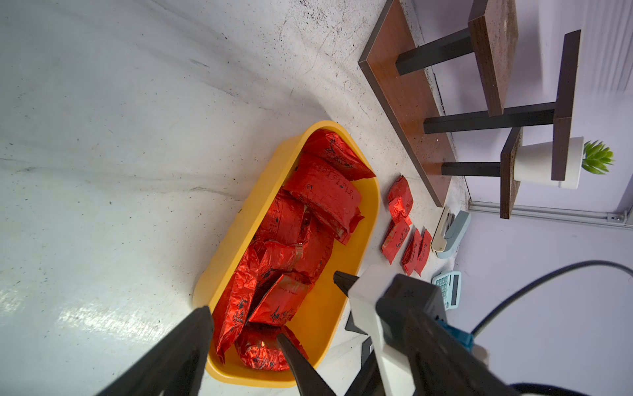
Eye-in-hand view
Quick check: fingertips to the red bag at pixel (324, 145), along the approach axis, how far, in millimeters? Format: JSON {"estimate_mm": 183}
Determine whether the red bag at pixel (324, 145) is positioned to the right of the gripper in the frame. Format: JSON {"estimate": true}
